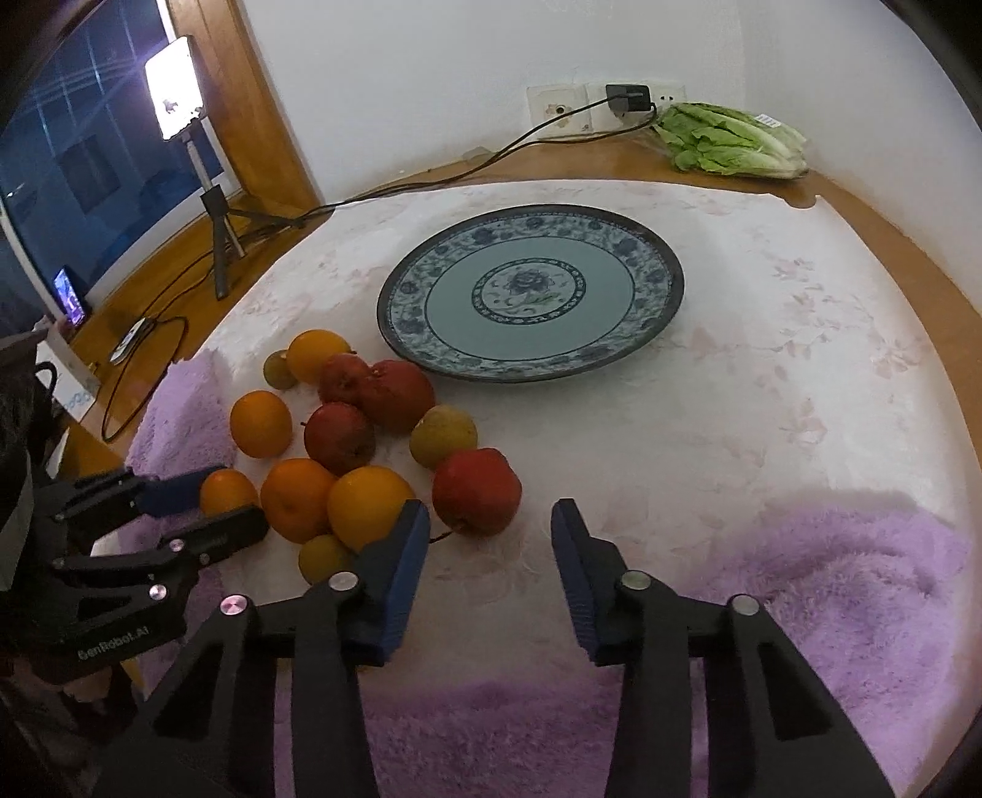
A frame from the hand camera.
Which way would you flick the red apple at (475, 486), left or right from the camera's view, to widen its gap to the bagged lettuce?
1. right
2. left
2

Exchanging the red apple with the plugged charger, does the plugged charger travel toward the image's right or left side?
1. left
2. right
1

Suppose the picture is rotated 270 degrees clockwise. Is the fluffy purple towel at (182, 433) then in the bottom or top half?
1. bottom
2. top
1

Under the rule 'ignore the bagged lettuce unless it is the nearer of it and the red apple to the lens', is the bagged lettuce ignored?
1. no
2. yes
2

